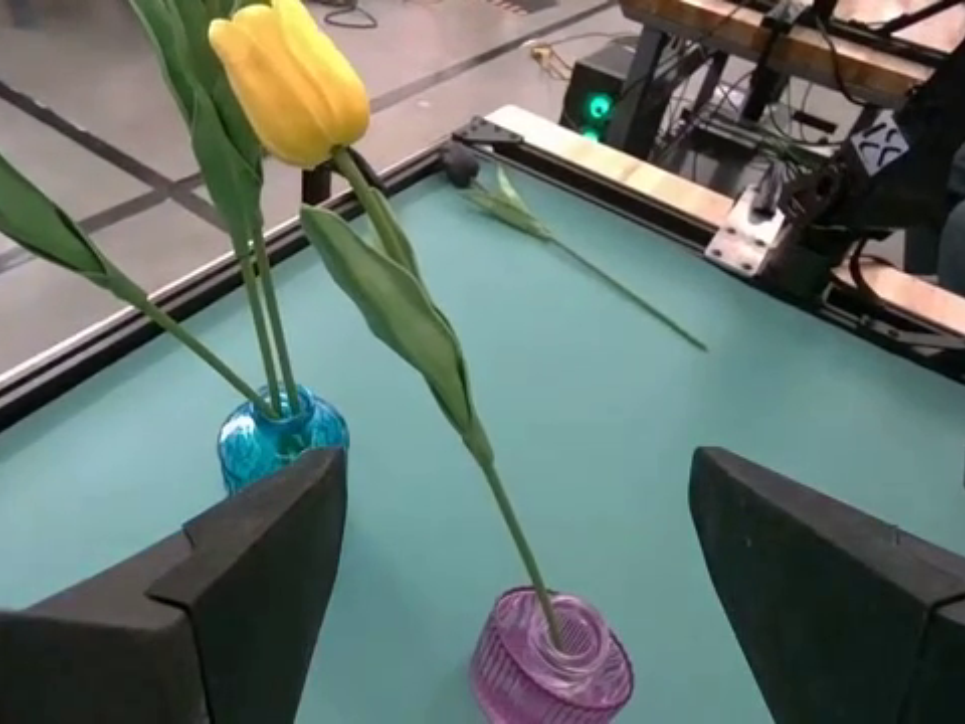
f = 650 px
Find the gripper-frame vertical offset from the pointing axis to the purple vase at x=555, y=654. Report lengths in m. Digits only. Use signs: + is up.
Answer: -0.153
Sideways move to line up with the purple vase at x=555, y=654, please. Report lengths in m. Digits only. Use signs: + is right.
Answer: 0.027
how far do the fingers have to go forward to get to the purple vase at x=555, y=654
Report lengths in m. Digits only.
Answer: 0.121
